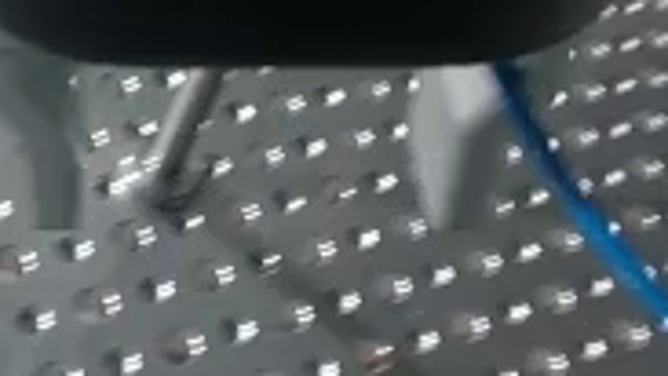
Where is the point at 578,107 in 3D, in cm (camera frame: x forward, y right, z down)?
(33.2, 6.9, -2.3)

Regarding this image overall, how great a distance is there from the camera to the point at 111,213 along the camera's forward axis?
24.6 cm

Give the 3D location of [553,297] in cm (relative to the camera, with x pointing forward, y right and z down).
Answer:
(28.8, 5.4, 2.7)

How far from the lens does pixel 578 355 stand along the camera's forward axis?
27.6 centimetres

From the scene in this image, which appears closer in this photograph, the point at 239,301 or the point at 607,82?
the point at 239,301

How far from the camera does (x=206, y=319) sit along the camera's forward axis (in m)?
0.240

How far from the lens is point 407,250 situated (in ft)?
0.900

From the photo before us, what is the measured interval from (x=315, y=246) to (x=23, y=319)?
0.075 meters

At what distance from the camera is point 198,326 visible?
0.238 meters

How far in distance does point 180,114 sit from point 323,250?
52 mm

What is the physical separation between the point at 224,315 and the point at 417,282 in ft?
0.169

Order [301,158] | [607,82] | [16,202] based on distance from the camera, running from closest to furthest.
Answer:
[16,202], [301,158], [607,82]

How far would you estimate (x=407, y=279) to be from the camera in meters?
0.269

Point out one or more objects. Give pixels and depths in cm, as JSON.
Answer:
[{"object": "thin upright metal post", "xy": [184, 129], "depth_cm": 24.1}]

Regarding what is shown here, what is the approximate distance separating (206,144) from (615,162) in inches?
4.76

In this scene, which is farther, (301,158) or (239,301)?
(301,158)

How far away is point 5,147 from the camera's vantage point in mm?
245

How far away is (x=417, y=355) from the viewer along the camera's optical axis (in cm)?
25.7
